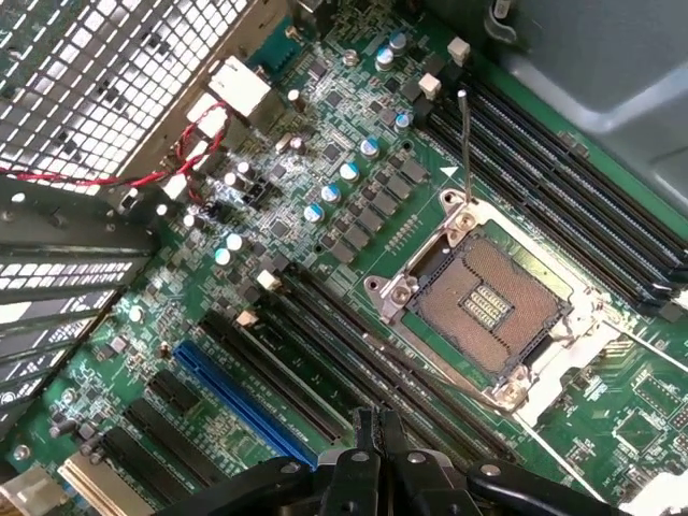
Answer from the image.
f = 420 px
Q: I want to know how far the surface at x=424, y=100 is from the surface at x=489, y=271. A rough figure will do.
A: 0.08 metres.
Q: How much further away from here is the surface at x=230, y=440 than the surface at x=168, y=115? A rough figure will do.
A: 0.03 metres.
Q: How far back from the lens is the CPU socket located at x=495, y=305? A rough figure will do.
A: 0.20 metres.
